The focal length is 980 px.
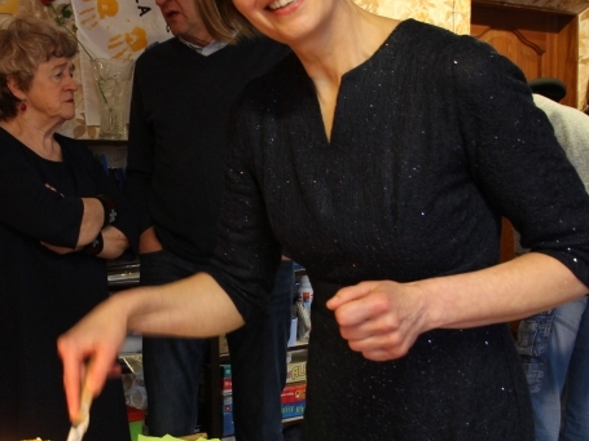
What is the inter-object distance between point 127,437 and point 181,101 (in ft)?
3.02

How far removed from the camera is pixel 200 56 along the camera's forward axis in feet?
8.20

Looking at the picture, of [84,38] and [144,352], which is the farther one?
[84,38]

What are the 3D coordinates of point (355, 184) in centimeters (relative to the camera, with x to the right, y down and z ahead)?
(7, -4, 122)

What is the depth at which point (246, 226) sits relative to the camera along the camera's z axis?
1363 millimetres

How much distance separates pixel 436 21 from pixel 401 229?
3107mm

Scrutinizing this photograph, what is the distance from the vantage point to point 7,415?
2423mm

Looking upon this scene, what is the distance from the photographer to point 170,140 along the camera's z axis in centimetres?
248

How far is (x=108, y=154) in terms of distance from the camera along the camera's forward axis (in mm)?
3108

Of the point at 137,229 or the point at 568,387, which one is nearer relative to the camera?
the point at 137,229

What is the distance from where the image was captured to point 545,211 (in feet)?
3.81

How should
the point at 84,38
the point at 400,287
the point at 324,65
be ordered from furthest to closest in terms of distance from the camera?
1. the point at 84,38
2. the point at 324,65
3. the point at 400,287

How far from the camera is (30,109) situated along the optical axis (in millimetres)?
2525

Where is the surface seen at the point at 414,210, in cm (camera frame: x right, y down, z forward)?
(14, -1, 119)

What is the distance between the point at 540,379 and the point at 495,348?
6.24 ft

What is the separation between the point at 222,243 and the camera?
1.37m

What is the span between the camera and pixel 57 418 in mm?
2461

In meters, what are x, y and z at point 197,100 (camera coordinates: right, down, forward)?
(-0.25, -0.30, 2.47)

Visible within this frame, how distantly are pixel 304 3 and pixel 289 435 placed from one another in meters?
2.38

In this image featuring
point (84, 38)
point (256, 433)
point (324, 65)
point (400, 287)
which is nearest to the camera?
point (400, 287)

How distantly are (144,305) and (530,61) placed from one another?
12.7 feet

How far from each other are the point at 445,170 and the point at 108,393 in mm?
1566

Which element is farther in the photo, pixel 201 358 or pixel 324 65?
pixel 201 358
